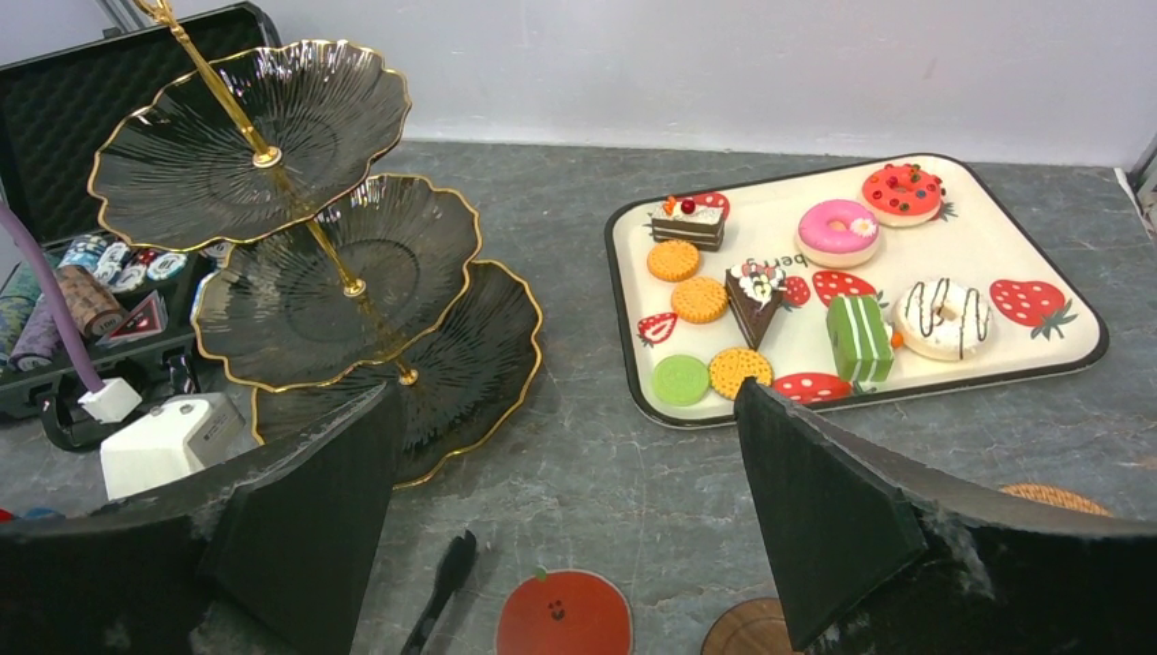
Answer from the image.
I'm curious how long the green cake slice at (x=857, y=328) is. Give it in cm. 6.8 cm
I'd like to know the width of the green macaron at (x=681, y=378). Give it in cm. 4.3 cm
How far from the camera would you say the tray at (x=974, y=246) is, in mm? 511 mm
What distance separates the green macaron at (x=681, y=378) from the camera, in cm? 46.3 cm
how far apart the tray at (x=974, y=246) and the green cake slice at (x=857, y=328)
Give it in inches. 6.6 in
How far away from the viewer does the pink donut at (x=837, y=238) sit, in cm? 50.7 cm
